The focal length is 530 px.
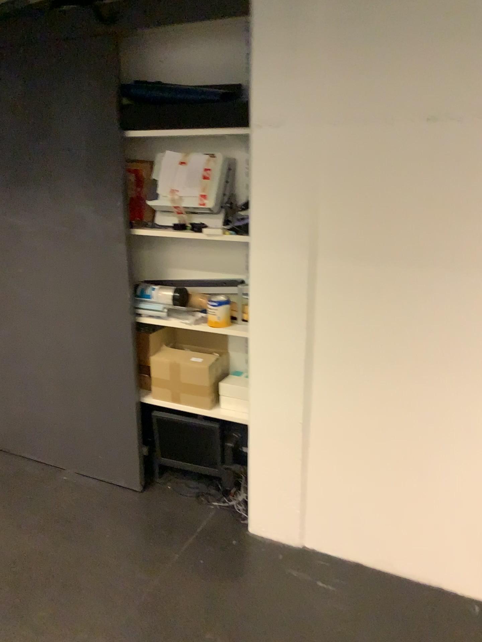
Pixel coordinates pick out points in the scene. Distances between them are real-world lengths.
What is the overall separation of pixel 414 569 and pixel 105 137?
2084 mm

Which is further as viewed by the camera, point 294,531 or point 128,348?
point 128,348

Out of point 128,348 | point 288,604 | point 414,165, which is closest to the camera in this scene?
point 414,165

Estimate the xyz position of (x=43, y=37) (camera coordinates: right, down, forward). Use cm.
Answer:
(-80, -113, 217)

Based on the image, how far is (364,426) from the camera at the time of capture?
1.97 metres

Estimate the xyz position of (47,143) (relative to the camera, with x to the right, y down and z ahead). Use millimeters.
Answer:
(-834, -742, 2311)

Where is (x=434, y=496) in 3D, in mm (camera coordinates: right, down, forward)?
(698, 656, 1913)

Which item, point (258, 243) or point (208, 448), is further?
point (208, 448)

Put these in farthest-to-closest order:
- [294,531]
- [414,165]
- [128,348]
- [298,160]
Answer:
[128,348] > [294,531] > [298,160] > [414,165]

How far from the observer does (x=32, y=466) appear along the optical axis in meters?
2.83

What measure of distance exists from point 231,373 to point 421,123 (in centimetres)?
128

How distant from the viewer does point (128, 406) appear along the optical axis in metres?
2.49

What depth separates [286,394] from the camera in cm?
204

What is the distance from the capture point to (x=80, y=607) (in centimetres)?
192

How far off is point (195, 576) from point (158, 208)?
150 centimetres

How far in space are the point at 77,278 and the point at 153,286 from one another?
363 millimetres

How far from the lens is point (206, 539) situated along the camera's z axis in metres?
2.27

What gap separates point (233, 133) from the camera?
2.03 m

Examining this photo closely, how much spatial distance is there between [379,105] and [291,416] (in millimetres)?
1143

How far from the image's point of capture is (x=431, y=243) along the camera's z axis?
1702mm

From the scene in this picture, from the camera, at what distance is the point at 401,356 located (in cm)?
184

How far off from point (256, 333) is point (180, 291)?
2.02 feet
